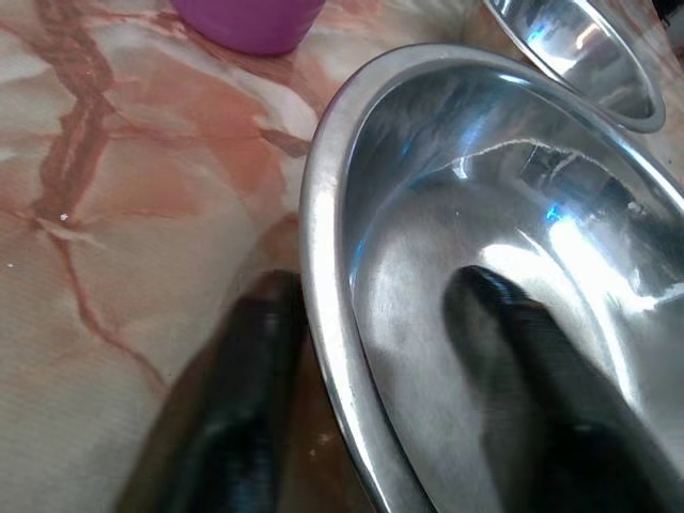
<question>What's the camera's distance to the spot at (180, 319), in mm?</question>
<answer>101 millimetres.</answer>
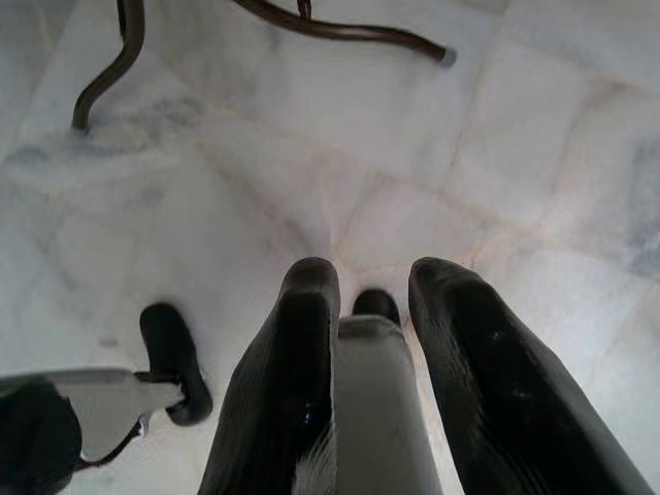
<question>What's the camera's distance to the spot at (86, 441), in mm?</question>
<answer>382 millimetres.</answer>
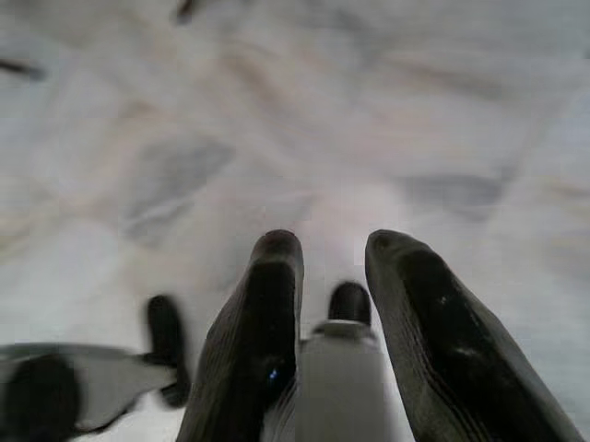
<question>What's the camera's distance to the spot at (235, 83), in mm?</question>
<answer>773 millimetres.</answer>
